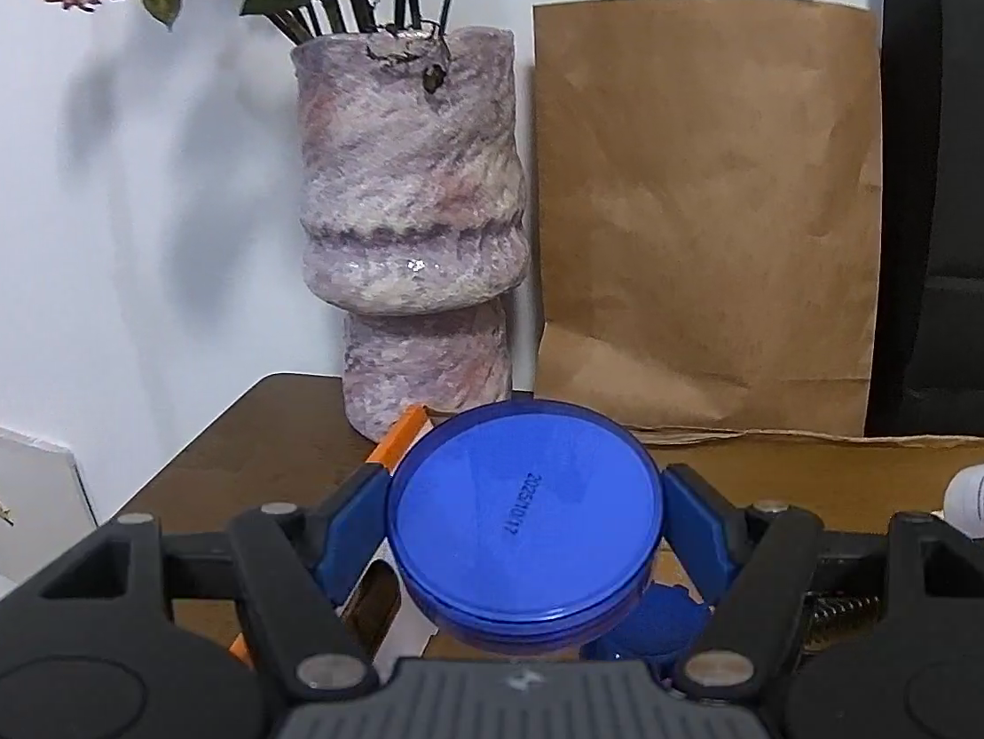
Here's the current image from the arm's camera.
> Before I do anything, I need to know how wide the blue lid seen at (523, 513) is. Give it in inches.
2.3 in
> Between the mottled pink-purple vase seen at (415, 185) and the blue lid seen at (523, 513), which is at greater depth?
the mottled pink-purple vase
